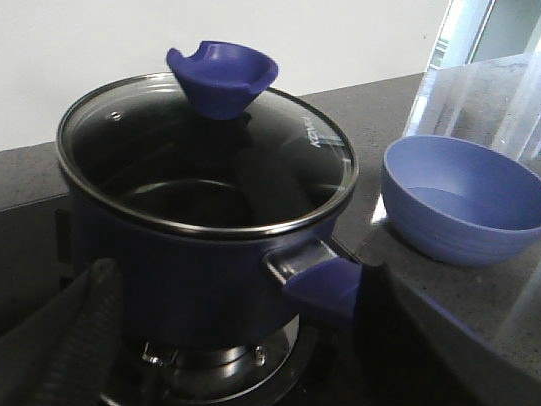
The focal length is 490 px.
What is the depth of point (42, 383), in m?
0.07
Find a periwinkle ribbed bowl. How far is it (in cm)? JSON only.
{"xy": [464, 203], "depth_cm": 49.6}
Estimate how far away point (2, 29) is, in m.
0.44
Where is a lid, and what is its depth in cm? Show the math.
Position in the image: (270, 170)
Endpoints: (58, 135), (354, 181)
Span in pixels = sqrt((354 - 58)^2 + (181 - 135)^2) = 300 px
Physical span: about 15.7 cm
Distance from the camera = focal length * physical span / span in pixels = 490 * 15.7 / 300 = 25.6 cm
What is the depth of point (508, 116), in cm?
72.5
